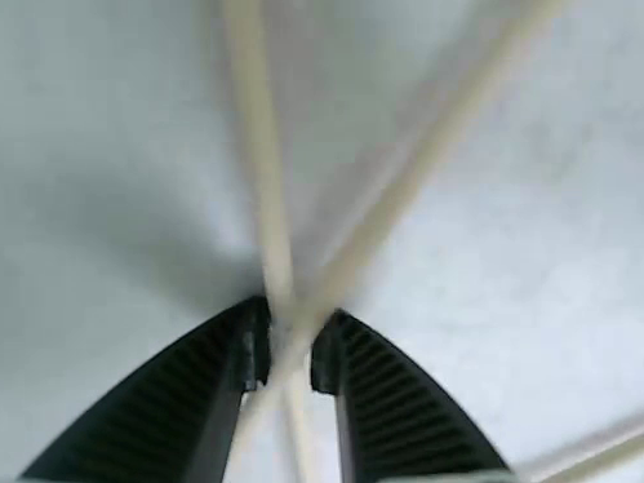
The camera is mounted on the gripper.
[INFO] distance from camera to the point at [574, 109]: 0.110m
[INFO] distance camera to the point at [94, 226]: 0.116m
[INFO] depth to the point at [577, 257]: 0.130m
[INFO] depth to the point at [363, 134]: 0.111m
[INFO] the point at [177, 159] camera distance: 0.109m
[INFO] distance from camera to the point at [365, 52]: 0.102m
